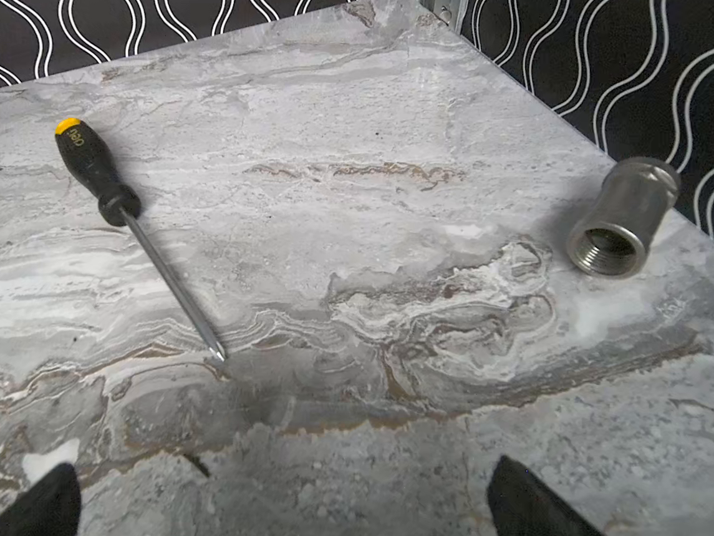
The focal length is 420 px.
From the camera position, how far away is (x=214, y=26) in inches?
14.89

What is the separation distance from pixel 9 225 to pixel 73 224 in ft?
0.129

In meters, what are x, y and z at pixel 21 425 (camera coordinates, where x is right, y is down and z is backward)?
(-0.133, 0.059, -0.150)

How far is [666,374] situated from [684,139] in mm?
127

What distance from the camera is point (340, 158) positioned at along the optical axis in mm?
249

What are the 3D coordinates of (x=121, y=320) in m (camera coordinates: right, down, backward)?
(-0.109, 0.023, -0.179)

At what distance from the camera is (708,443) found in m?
0.164

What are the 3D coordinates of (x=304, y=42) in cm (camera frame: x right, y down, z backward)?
(-4.6, -17.8, -34.5)

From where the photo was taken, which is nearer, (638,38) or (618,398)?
(618,398)

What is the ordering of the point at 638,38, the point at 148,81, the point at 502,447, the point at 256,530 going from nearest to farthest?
the point at 256,530, the point at 502,447, the point at 638,38, the point at 148,81

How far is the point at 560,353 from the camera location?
181 millimetres

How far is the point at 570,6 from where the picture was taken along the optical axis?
278mm

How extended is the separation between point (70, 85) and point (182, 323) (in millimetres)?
263

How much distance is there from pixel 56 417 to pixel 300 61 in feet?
0.920

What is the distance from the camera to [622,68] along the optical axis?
0.258 m

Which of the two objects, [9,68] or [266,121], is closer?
[266,121]

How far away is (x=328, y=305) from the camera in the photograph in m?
0.189

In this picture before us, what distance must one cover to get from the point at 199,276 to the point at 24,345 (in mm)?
83

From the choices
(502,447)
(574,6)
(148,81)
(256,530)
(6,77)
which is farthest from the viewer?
(6,77)

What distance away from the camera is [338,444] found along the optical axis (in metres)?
0.155

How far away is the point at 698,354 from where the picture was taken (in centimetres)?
18.4

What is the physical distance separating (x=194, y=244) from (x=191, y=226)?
0.014m

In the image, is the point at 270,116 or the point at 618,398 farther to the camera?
the point at 270,116
